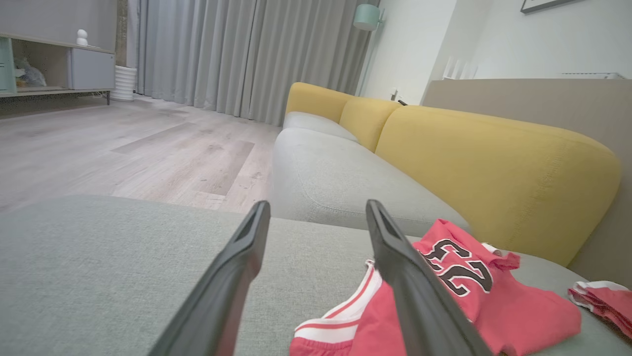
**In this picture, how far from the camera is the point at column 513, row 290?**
Roughly 32.2 cm.

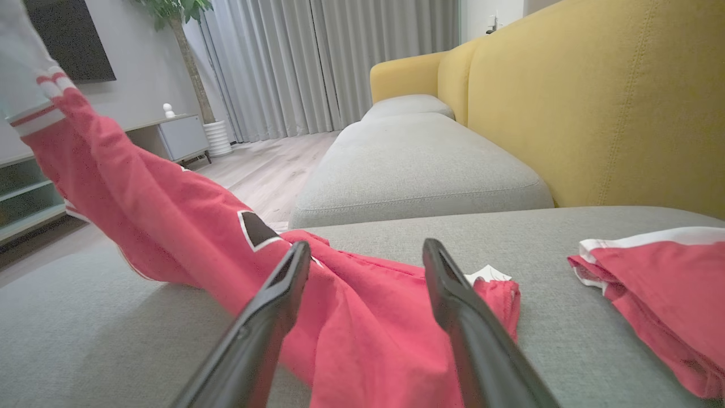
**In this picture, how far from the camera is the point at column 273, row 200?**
Roughly 160.6 cm.

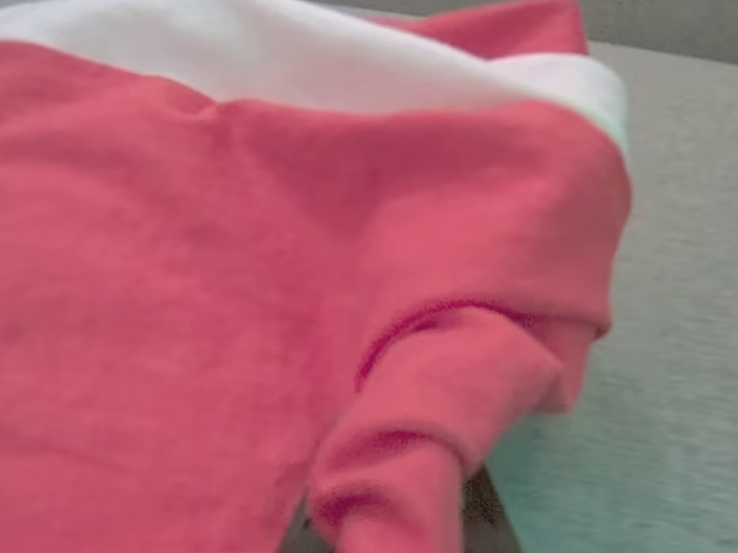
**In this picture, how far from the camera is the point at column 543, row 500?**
Roughly 11.7 cm.

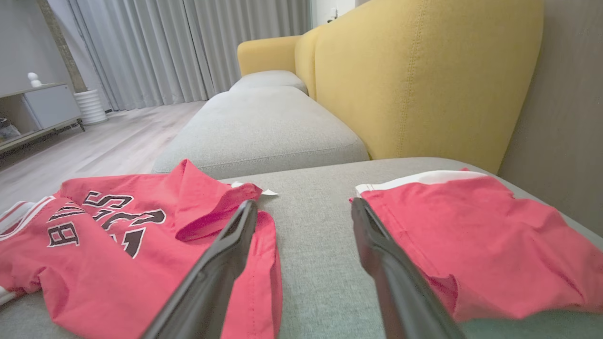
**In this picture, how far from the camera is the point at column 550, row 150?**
Roughly 47.9 cm.

